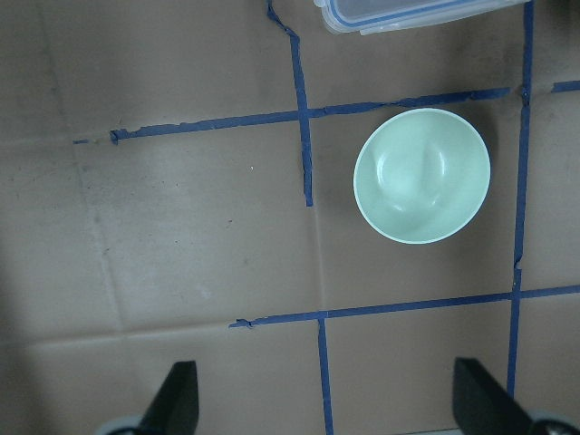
### Distance of the surface at (256, 283) from the lens?
19.6 inches

### Which is the closer of the two, the surface at (550, 396) or the surface at (63, 83)?
The surface at (63, 83)

### Which is nearest the camera out of the surface at (435, 308) and the surface at (469, 84)?
The surface at (469, 84)

### Work out how far the surface at (469, 84) is from the surface at (550, 396).
16.5 inches

### What distance separates the surface at (285, 170) from the camera?
18.1 inches

### How far are the surface at (564, 255) and the surface at (256, 283) from each other?
14.4 inches

